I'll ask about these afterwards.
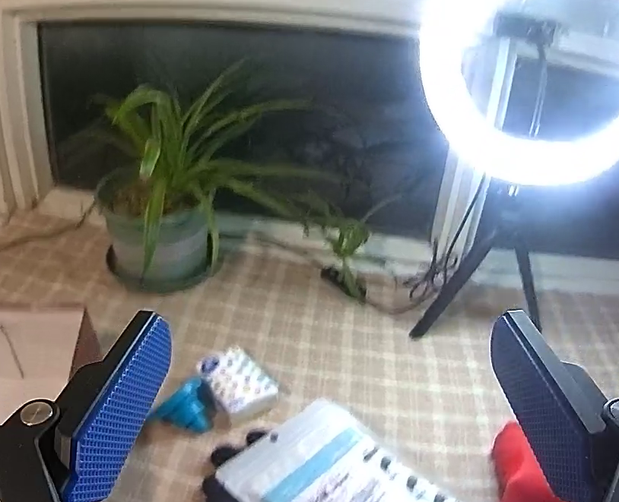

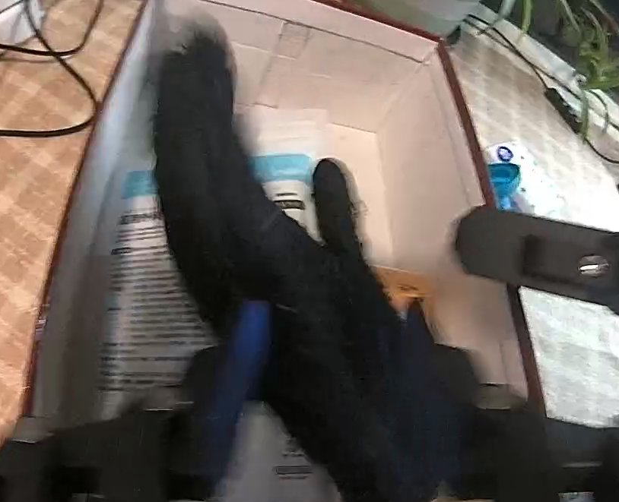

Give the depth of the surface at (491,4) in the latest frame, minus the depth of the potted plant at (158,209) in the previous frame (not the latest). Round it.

0.08 m.

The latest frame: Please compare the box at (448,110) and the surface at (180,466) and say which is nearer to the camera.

The surface at (180,466).

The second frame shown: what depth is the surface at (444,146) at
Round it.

About 0.26 m.

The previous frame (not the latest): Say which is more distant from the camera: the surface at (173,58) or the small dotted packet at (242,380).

The surface at (173,58).

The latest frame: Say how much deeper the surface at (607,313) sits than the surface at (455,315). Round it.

About 0.14 m.

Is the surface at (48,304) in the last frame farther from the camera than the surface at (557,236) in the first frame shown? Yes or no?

No.

